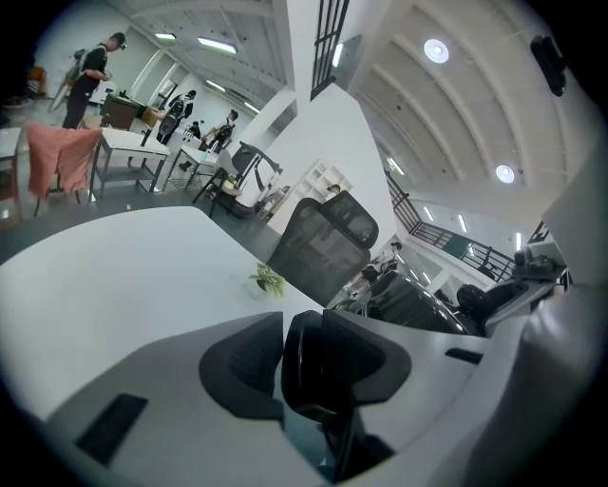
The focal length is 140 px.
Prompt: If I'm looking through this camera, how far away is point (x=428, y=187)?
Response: 4.95 m.

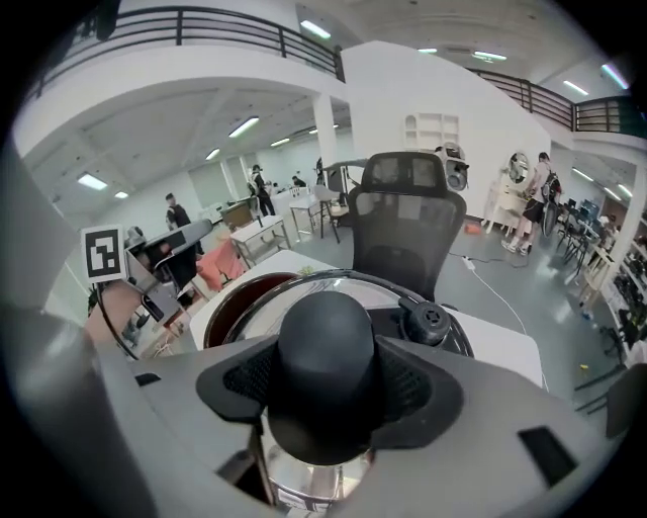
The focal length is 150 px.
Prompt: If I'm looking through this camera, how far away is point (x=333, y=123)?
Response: 2.23 m.

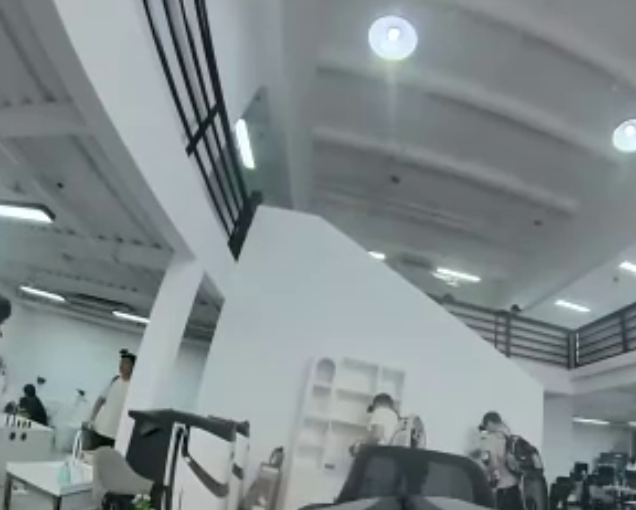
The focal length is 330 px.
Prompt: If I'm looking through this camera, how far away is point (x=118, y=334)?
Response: 5.47 m.

